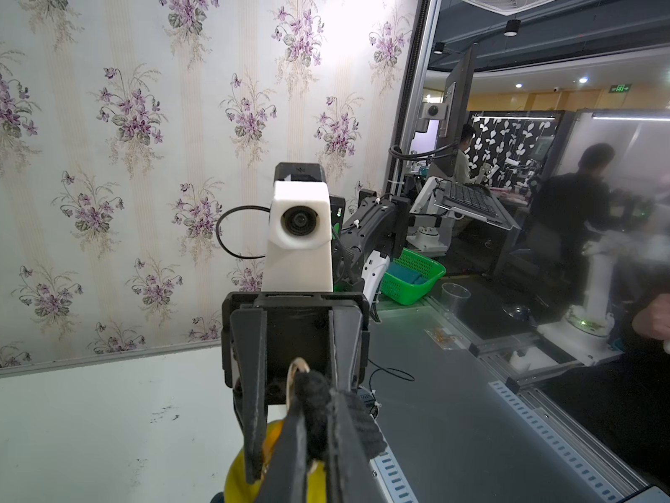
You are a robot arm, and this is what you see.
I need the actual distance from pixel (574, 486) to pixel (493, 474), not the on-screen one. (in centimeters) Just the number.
14.9
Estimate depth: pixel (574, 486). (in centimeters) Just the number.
54.5
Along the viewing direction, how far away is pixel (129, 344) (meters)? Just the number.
0.713
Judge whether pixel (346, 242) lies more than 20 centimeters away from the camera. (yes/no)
yes
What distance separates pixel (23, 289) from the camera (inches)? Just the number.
22.8
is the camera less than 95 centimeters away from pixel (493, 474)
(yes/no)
yes
